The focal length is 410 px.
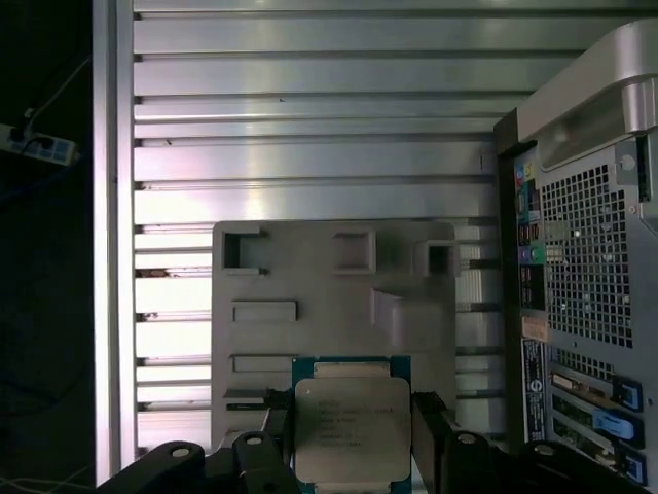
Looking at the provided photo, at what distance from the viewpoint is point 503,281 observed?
1.174 feet

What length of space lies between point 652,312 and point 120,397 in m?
0.400

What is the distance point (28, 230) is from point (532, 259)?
1.331m

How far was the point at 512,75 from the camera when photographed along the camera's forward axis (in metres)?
0.380

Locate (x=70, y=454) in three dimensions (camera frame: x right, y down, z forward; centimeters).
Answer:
(-74.6, 58.3, 116.0)

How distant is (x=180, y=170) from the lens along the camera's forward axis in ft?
1.215

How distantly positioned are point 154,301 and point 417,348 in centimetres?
25.0

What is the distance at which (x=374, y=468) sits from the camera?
5.65 inches

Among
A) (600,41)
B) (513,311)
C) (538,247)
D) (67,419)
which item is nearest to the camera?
(600,41)

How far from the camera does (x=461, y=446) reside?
0.349 feet

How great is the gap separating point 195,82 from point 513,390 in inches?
15.72

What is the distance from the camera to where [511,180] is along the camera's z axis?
359mm

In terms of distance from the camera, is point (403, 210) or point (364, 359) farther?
point (403, 210)

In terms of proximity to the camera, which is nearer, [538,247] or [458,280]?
[538,247]

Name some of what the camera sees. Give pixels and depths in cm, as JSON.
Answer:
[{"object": "grey fixture plate", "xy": [329, 298], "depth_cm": 36.3}, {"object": "cpu", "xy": [352, 424], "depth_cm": 14.4}]

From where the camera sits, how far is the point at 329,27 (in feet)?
1.242

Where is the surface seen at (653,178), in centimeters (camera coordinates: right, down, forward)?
(18.0, -4.1, 22.3)

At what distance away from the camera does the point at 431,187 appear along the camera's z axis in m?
0.376
